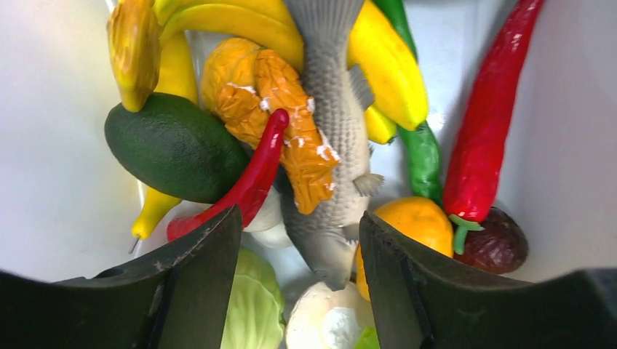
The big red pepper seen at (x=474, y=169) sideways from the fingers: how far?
right by 11 centimetres
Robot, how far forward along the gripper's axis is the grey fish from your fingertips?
2 centimetres
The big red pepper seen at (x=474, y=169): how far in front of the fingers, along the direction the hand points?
5 centimetres
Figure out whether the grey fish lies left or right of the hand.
right
